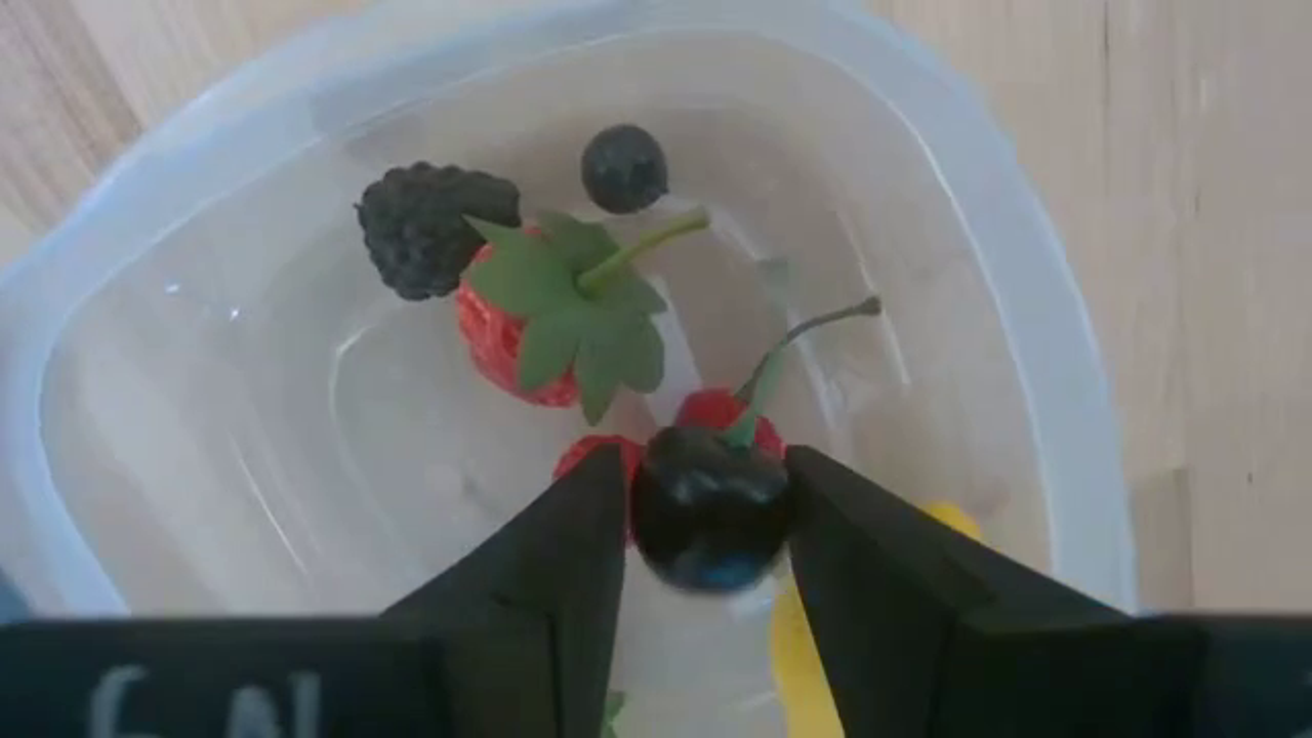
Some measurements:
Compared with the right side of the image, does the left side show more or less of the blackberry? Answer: more
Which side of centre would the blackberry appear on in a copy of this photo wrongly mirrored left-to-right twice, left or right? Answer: left
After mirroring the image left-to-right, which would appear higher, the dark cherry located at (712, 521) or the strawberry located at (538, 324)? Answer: the strawberry
